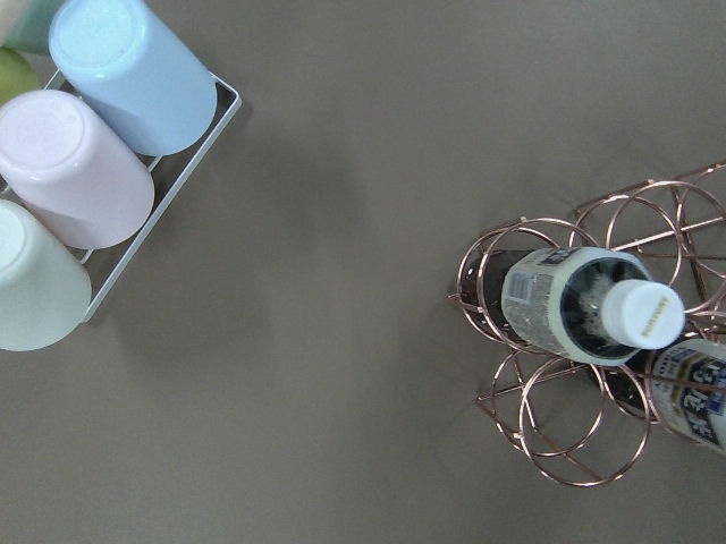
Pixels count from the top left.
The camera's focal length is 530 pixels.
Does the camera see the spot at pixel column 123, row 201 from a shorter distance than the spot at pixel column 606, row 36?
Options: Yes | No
Yes
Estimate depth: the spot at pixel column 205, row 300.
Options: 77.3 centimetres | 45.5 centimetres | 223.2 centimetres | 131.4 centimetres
45.5 centimetres
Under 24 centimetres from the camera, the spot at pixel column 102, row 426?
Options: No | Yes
No
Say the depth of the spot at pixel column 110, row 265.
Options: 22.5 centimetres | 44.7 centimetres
44.7 centimetres
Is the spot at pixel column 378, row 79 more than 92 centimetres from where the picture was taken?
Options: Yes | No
No
